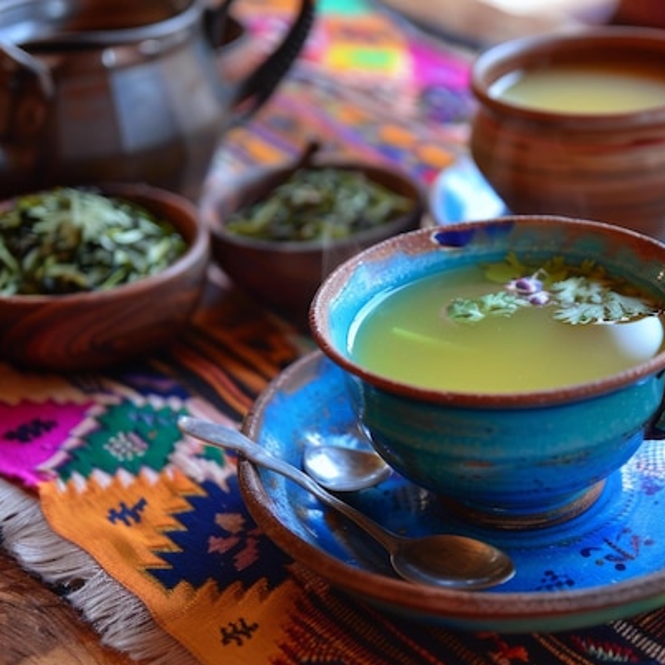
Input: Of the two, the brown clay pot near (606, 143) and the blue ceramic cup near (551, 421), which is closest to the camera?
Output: blue ceramic cup
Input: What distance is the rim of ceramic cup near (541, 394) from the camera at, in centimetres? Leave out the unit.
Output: 43.1
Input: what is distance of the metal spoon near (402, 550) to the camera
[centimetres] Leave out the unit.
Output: 46.2
